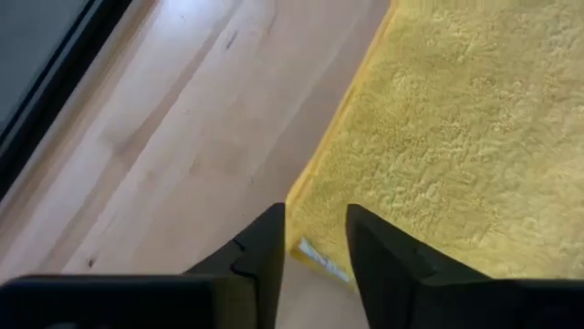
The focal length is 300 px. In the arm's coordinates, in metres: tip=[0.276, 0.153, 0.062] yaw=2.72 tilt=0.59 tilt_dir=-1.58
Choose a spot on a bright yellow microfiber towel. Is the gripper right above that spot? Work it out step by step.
Bright yellow microfiber towel: at (451, 149)
Where the gripper would land: (342, 220)
Error right in the image: about 0.062 m
Error up in the image: about 0.040 m
Image right, in the arm's axes = (cos(yaw), sin(yaw)) = (cos(2.72), sin(2.72)) = (-0.912, 0.409)
Image up, in the arm's axes = (-sin(yaw), cos(yaw)) = (-0.409, -0.912)
Move = error right * image right + error up * image up = 0.062 * (-0.912, 0.409) + 0.040 * (-0.409, -0.912) = (-0.073, -0.011) m
New position = tip + move = (0.276, 0.153) + (-0.073, -0.011) = (0.203, 0.142) m
Distance to move = sqrt((-0.073)^2 + (-0.011)^2) = 0.074 m
Lined up (within 0.02 m)? 0.074 >= 0.02, so no
